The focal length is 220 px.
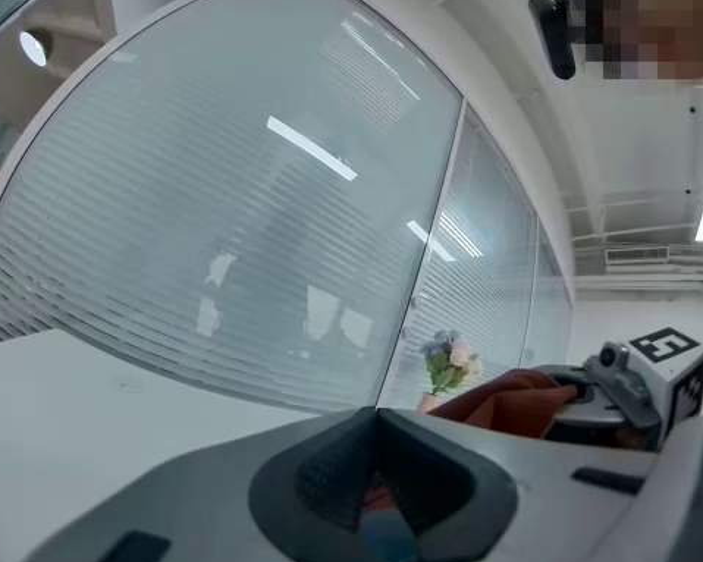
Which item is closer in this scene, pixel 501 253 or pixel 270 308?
pixel 270 308

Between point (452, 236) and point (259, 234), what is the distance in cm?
65.4

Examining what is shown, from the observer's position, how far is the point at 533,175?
1.398 metres

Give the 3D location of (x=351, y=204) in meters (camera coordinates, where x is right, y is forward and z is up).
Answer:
(-0.002, 0.578, 0.204)

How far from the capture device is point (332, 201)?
552mm

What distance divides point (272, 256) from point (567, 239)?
122.51 inches

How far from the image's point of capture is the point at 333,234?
551mm

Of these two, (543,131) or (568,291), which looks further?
(568,291)

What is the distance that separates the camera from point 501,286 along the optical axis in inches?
37.81

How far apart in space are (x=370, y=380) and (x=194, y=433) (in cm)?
44.6

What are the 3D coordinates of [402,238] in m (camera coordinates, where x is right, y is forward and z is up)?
(0.154, 0.653, 0.131)

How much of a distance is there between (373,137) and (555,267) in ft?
6.744

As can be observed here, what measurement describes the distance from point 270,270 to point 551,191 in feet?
8.713

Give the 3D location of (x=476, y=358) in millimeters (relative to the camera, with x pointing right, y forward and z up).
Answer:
(324, 501, -202)

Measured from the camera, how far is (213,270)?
0.420 m

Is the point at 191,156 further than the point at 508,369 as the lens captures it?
No

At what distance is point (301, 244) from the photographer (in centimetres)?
51.2

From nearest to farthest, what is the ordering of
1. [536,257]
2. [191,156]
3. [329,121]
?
[191,156] → [329,121] → [536,257]

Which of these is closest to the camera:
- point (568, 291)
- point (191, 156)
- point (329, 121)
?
point (191, 156)

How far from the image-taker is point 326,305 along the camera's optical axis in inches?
20.96

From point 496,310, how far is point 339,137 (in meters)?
0.980

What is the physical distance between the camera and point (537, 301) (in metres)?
1.254

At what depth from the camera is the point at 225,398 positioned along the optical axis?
1.311 feet
